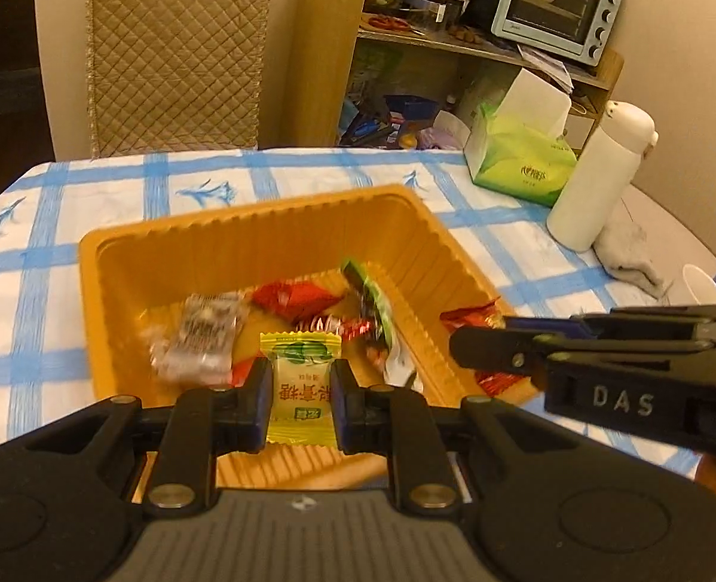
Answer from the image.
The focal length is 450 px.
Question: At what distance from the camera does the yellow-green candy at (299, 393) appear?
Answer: Roughly 14.7 centimetres.

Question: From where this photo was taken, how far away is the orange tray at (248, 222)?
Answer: Roughly 32.2 centimetres.

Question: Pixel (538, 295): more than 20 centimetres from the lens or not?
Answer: Yep.

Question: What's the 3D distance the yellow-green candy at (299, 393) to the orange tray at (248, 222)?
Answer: Roughly 20.4 centimetres.

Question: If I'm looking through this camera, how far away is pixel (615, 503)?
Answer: Roughly 5.6 centimetres.

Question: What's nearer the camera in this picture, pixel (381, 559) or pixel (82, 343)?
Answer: Pixel (381, 559).

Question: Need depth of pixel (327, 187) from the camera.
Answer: Roughly 47.4 centimetres.

